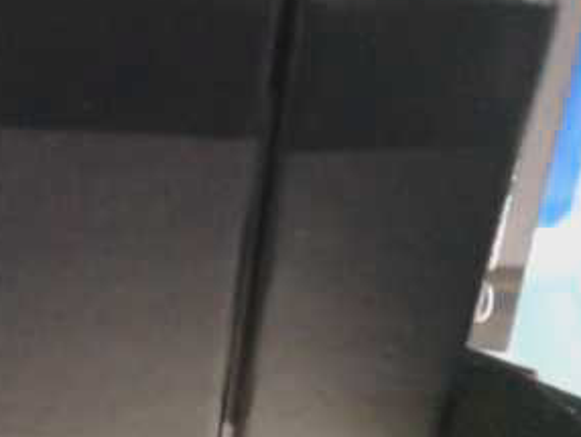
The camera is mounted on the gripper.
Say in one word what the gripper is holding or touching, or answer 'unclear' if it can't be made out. unclear
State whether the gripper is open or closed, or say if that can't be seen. can't be seen clearly
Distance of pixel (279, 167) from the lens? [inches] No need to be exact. The range from the camera to pixel (279, 167) is 4 in.
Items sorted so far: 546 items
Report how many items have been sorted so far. 546 items
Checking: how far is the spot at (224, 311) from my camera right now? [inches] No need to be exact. The camera sees the spot at (224, 311) at a depth of 5 in.
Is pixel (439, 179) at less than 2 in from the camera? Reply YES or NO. NO
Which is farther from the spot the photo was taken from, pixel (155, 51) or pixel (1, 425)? Of pixel (155, 51) and pixel (1, 425), the one with the larger depth is pixel (1, 425).
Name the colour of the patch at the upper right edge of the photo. bright blue
